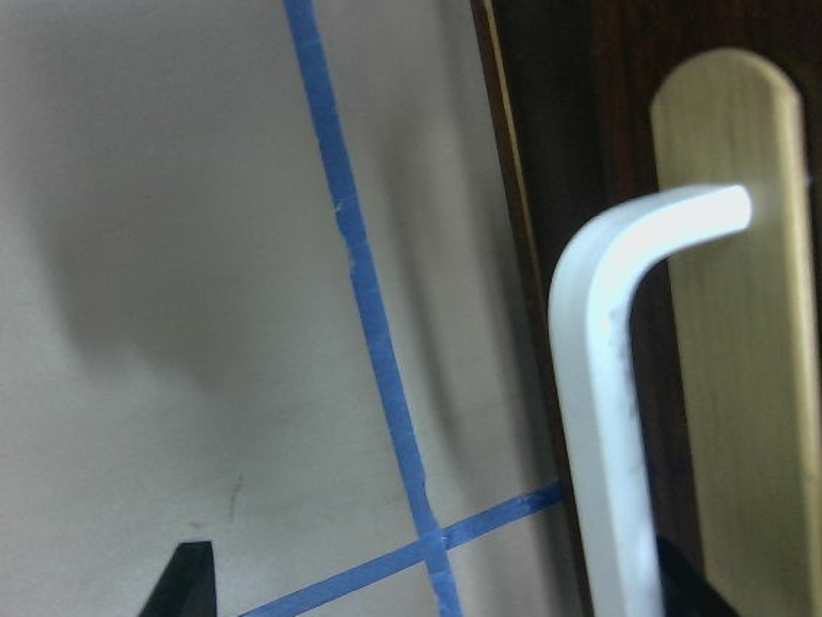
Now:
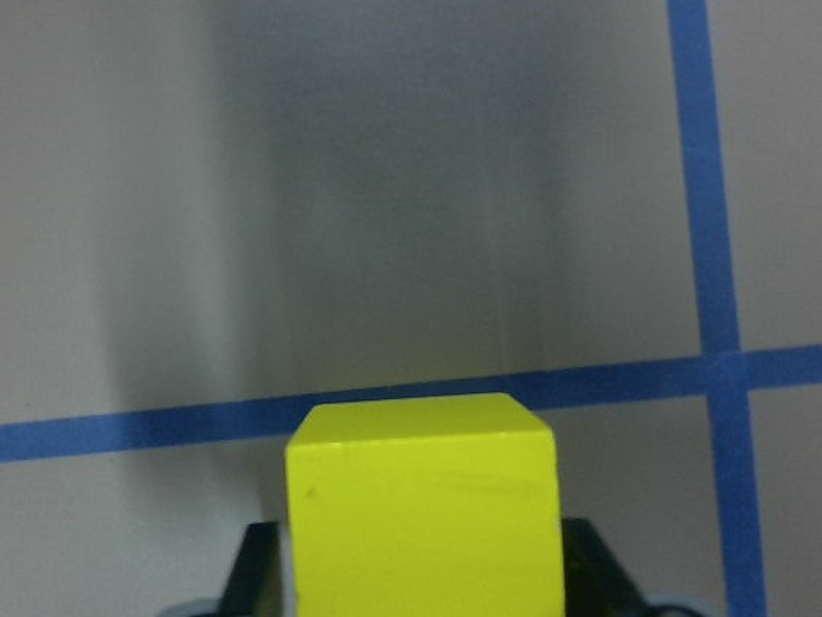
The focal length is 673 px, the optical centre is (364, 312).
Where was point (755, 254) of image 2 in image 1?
out of view
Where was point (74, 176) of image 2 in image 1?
out of view
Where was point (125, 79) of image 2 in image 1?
out of view
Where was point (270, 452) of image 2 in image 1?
out of view
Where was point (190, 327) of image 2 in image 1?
out of view
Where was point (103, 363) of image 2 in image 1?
out of view
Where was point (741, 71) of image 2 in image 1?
out of view
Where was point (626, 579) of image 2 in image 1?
on the gripper
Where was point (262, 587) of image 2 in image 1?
on the gripper
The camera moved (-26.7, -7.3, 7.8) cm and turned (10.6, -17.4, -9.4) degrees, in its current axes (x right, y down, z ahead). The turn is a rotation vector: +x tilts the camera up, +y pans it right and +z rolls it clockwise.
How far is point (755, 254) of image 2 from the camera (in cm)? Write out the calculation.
Same point in image 1: out of view, so can't triangulate
Estimated depth ≈ 17.5 cm
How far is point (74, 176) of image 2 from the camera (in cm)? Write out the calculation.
Same point in image 1: out of view, so can't triangulate
Estimated depth ≈ 17.9 cm
